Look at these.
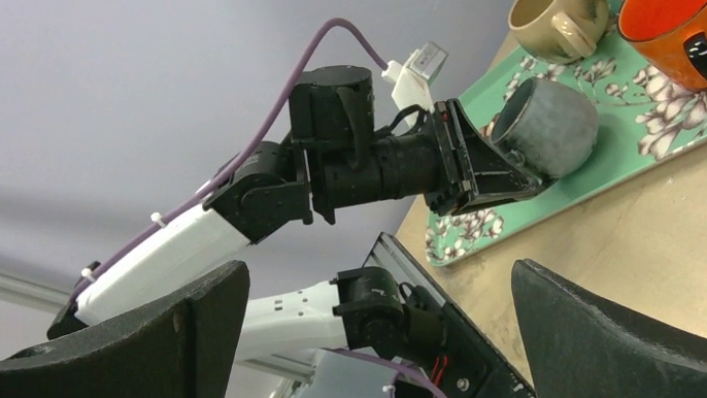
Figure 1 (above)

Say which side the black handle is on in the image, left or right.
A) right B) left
A
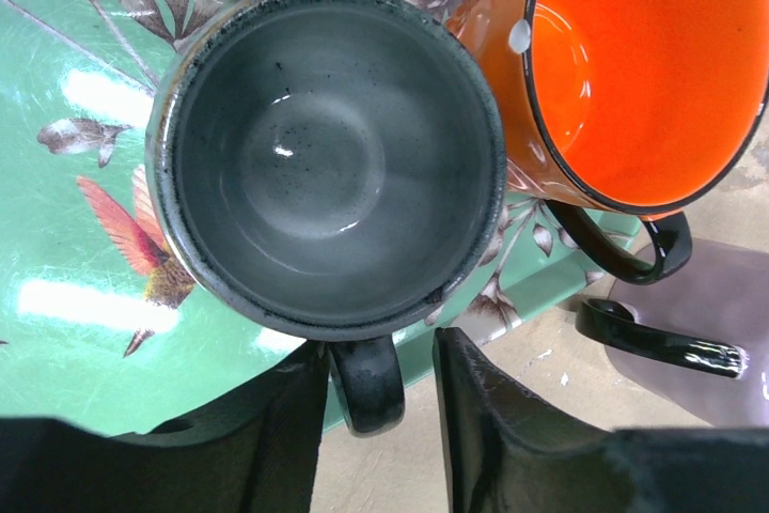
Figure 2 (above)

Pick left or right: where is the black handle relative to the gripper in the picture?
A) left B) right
B
